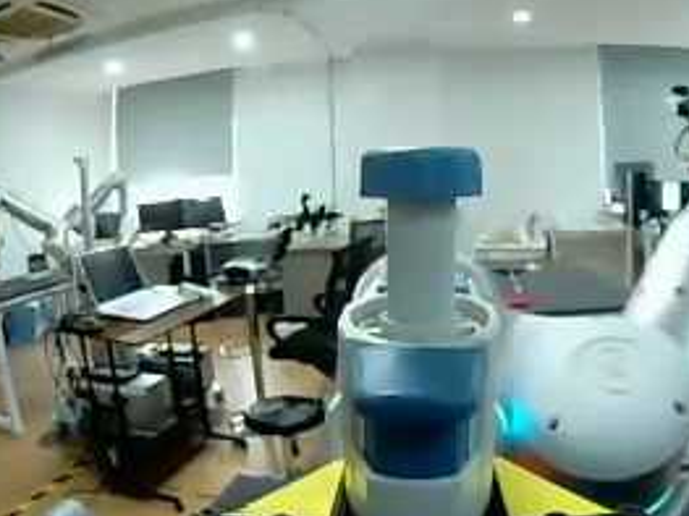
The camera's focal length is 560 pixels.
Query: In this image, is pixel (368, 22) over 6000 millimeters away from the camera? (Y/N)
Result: N.
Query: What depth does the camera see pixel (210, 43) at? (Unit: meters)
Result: 4.509 meters.
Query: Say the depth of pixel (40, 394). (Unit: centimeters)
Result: 322.0 centimeters.
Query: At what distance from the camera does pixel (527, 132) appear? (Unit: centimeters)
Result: 495.8 centimeters.
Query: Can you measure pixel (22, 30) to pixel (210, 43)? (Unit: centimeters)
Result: 167.8 centimeters.
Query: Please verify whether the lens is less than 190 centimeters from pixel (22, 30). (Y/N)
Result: N.
